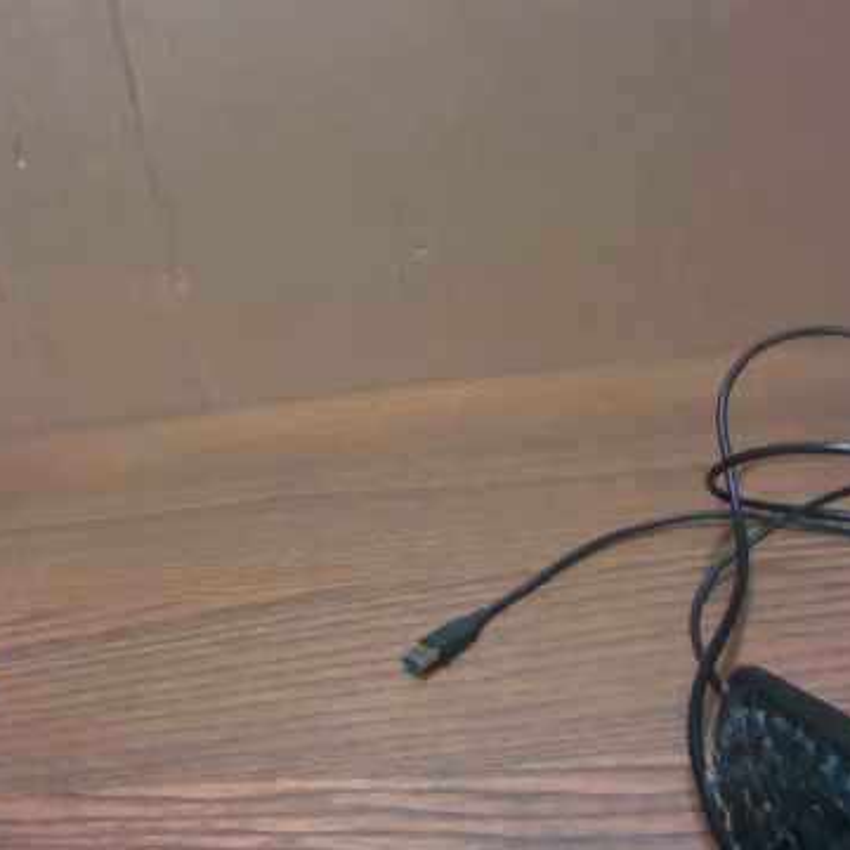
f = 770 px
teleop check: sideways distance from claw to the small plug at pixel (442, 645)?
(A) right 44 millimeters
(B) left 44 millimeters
A
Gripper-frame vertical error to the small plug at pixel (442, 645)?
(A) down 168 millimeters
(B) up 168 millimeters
A
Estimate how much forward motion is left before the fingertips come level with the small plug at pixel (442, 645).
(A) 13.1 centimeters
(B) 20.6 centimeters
B
